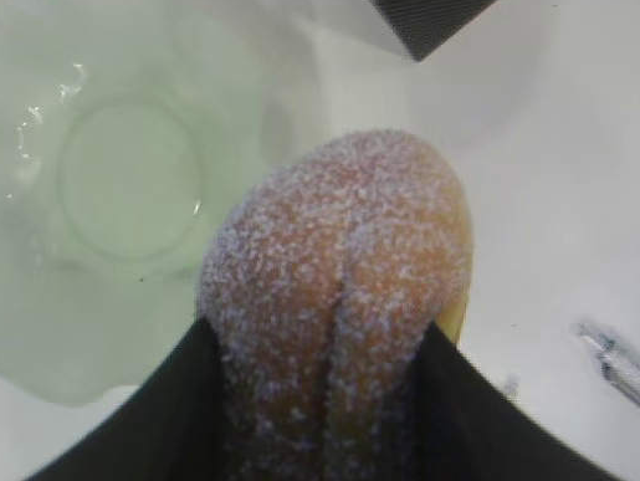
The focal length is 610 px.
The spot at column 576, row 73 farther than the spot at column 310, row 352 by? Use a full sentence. Behind the spot at column 310, row 352, at a greater camera distance, sits the spot at column 576, row 73, by 17.6 centimeters.
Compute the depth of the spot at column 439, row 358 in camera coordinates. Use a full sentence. The picture puts the spot at column 439, row 358 at a depth of 10.1 centimeters.
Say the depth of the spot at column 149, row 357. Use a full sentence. The spot at column 149, row 357 is at a depth of 30.3 centimeters.
